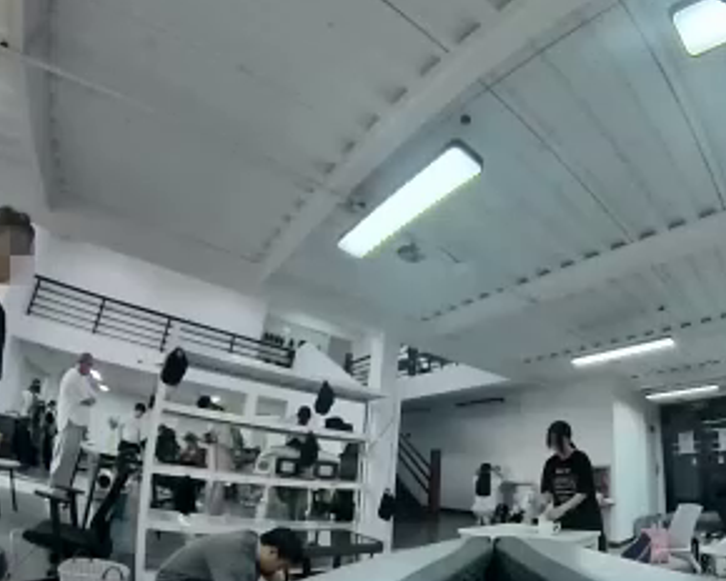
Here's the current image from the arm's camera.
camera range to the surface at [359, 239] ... 2.470m
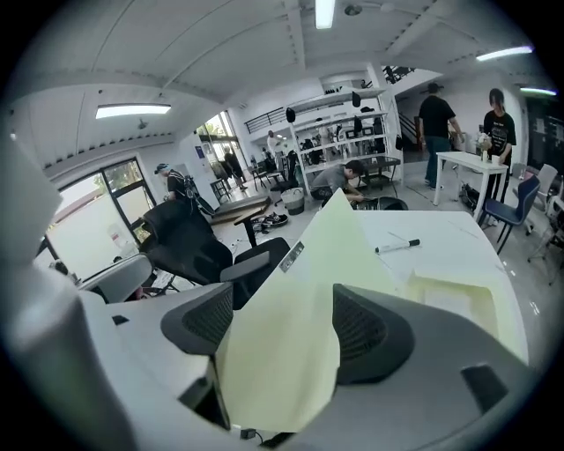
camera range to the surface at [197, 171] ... 3.774m
